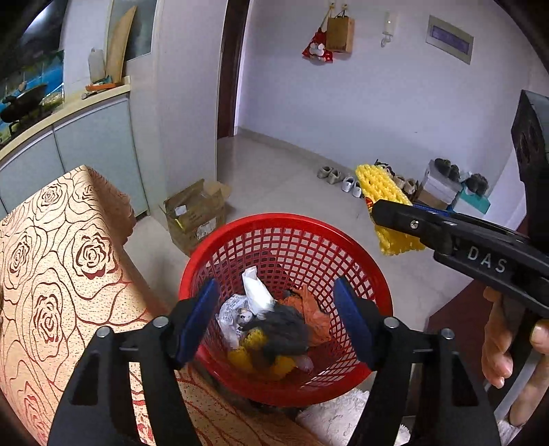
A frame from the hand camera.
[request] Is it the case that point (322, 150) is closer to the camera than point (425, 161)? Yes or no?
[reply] no
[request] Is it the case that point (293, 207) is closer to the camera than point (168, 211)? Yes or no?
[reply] no
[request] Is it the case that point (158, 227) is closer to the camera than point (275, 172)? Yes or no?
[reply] yes
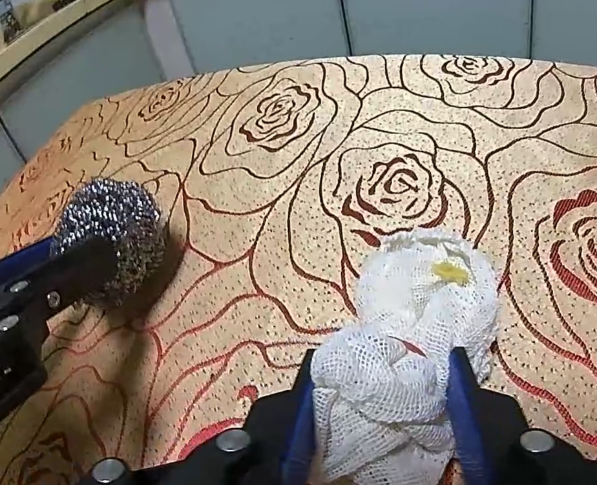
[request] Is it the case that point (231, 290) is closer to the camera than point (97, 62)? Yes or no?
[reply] yes
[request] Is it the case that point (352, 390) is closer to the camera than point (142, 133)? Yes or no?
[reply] yes
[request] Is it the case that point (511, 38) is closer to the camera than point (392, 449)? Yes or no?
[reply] no
